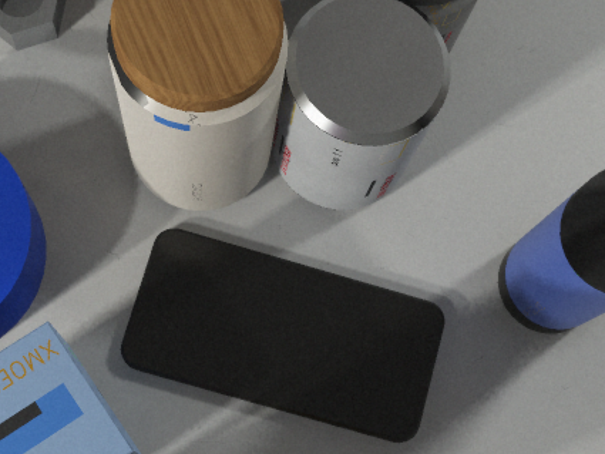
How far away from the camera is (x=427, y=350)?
20.99 inches

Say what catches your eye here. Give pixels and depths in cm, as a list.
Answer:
- can (358,97): 45.6 cm

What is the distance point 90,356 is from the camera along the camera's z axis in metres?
0.526

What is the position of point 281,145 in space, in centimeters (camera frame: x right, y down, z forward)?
(-1.1, -4.0, 52.4)

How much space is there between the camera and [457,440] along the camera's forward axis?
531 mm

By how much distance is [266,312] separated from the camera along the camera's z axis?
0.531m

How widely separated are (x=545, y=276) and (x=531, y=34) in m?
0.174

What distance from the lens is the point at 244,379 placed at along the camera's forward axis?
0.521 metres

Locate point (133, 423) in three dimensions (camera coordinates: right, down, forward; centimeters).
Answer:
(-8.4, 9.8, 51.9)

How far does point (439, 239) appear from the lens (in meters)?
0.558

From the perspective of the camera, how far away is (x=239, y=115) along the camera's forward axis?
16.81 inches

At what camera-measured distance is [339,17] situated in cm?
46.5
